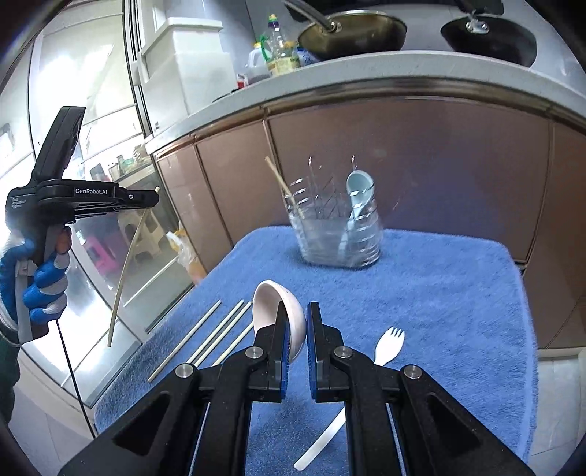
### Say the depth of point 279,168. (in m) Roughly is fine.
That's 0.47 m.

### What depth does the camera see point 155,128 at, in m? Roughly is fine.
0.57 m from the camera.

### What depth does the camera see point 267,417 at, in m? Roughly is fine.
I'd estimate 0.19 m.

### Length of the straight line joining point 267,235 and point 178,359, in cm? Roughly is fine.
They're about 34 cm apart.

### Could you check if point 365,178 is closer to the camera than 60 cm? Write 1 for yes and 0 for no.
1

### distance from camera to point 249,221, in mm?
It's 617 mm away.

